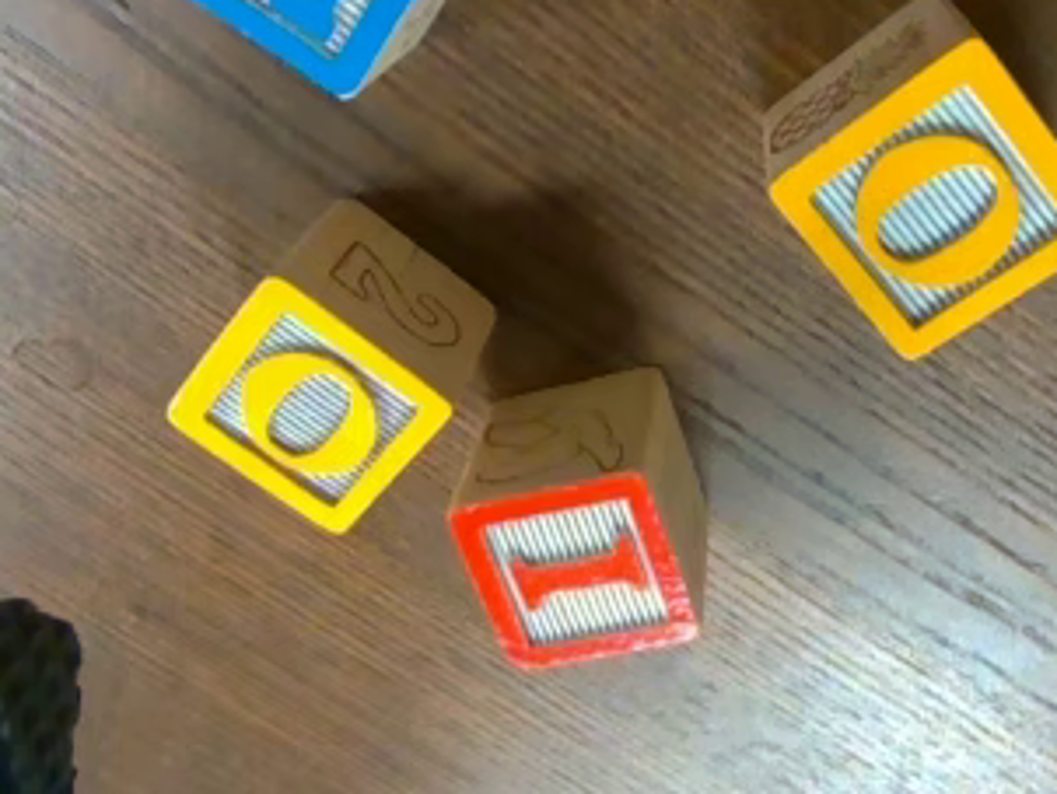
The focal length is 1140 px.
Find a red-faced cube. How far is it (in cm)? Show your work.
Pixel: (575, 515)
Endpoints: (549, 390), (610, 656)
Apparent span = √((610 − 549)² + (656 − 390)²) = 273 px
Physical span ≈ 4.0 cm
Distance from the camera = focal length × physical span / apparent span = 1140 × 4.0 / 273 = 16.7 cm
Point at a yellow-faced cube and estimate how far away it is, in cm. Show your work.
Pixel: (932, 197)
Endpoints: (822, 260), (1029, 105)
Apparent span = √((1029 − 822)² + (260 − 105)²) = 259 px
Physical span ≈ 2.9 cm
Distance from the camera = focal length × physical span / apparent span = 1140 × 2.9 / 259 = 12.8 cm
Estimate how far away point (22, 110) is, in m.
0.173
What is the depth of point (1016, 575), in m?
0.189
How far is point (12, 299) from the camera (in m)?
0.187
